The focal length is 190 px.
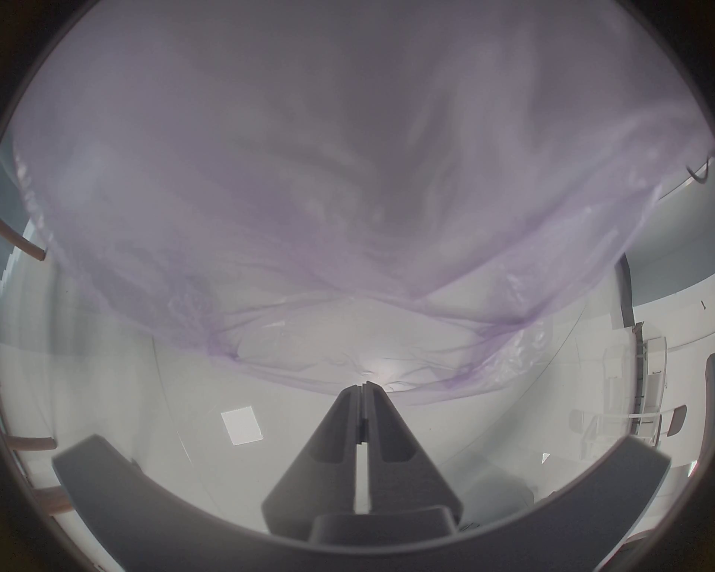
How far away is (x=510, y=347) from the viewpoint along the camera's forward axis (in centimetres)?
26.0

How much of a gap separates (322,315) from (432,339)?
145 millimetres

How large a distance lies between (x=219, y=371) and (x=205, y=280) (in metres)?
0.11

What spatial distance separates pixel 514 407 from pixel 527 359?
8.8 cm

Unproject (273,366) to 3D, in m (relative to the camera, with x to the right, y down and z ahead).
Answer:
(-0.090, 0.086, 0.188)

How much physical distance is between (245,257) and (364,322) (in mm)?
163

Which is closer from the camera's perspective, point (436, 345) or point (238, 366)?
point (238, 366)

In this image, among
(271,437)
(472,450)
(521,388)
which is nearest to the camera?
(271,437)

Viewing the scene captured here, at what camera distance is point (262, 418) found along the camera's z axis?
169 millimetres

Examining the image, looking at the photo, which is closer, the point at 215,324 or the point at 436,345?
the point at 215,324

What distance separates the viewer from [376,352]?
0.715 feet

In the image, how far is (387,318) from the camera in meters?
0.23

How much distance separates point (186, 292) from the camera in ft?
0.60

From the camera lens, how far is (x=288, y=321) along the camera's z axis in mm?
204

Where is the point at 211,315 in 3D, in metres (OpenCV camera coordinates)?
(-0.164, 0.033, 0.184)

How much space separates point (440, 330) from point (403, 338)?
58 mm

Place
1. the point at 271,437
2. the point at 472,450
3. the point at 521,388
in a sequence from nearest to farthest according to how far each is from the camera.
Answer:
1. the point at 271,437
2. the point at 472,450
3. the point at 521,388

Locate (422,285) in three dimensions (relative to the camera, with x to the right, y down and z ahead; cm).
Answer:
(9.0, -0.2, 26.0)

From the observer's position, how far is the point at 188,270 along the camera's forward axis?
0.19 m

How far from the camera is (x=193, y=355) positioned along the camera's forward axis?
6.60 inches

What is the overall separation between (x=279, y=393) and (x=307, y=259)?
0.514ft

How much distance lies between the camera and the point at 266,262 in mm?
214
